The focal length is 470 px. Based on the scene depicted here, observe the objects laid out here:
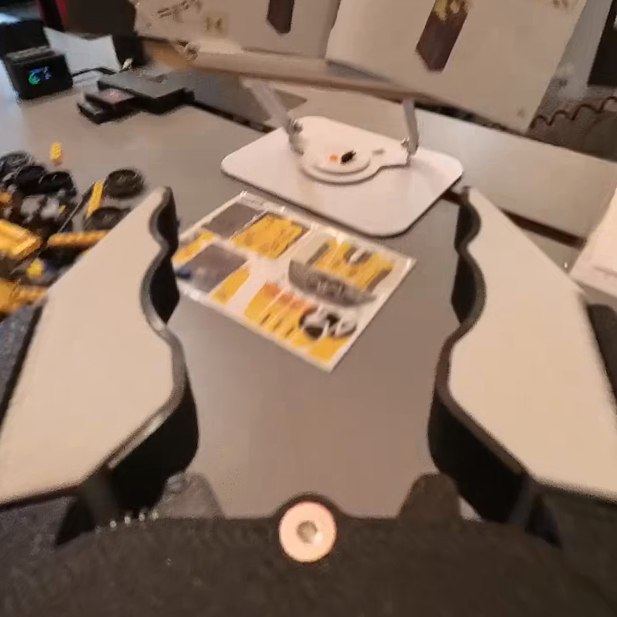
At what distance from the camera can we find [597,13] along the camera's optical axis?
26.4cm

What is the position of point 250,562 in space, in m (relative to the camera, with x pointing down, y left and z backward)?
(0.026, 0.006, -0.055)

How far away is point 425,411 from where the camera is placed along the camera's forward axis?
0.293 meters

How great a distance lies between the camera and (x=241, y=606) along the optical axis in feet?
0.171

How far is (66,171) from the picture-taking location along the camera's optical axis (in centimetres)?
46.1

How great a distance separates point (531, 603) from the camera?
0.170 feet

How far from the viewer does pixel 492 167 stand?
481mm

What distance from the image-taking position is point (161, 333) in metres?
0.085

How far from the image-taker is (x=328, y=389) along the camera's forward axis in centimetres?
30.6

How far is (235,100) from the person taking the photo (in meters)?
0.631

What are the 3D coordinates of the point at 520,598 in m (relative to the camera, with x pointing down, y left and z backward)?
(0.028, -0.021, -0.052)
